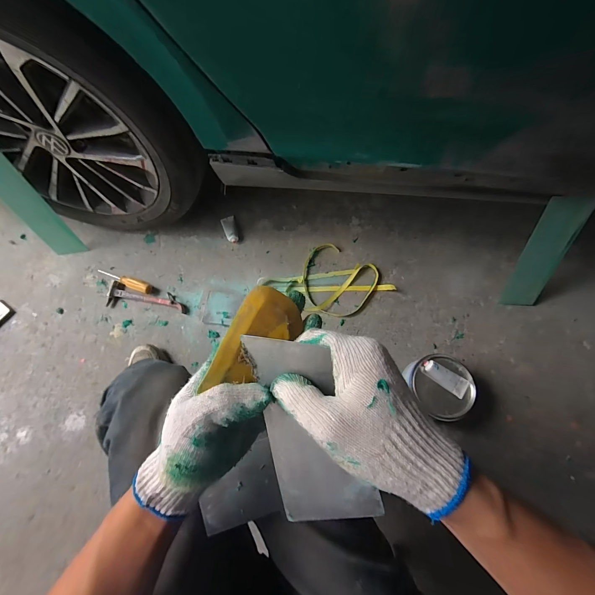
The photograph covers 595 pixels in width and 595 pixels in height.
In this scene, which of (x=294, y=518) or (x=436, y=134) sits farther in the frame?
(x=436, y=134)

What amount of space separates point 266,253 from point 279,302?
68.0cm

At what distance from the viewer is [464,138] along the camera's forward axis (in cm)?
53.9

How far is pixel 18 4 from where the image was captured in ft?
1.350

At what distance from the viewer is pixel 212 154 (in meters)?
0.623

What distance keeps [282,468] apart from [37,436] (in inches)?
33.17

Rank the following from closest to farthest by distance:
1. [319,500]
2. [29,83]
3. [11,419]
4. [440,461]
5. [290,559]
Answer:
1. [440,461]
2. [319,500]
3. [290,559]
4. [29,83]
5. [11,419]

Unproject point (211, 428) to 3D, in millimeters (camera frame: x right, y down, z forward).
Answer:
(-60, 91, 202)

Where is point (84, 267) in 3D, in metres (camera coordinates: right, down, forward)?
(-0.653, -0.093, 0.891)

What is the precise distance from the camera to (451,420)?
0.667 metres

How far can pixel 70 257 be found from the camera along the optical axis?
90.6 cm

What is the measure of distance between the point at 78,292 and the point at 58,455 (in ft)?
1.433

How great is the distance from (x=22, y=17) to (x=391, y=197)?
0.873m

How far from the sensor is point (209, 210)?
0.946m

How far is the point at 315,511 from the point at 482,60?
588 mm

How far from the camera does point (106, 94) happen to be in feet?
1.723

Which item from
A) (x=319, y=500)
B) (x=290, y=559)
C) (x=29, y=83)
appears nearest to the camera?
(x=319, y=500)

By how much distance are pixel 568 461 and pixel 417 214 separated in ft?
2.460

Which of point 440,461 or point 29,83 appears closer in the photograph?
point 440,461

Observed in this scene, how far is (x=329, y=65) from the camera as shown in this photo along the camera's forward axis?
0.482 m

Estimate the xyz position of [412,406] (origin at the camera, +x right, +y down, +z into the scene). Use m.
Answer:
(0.073, 0.069, 0.186)

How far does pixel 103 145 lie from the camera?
27.06 inches
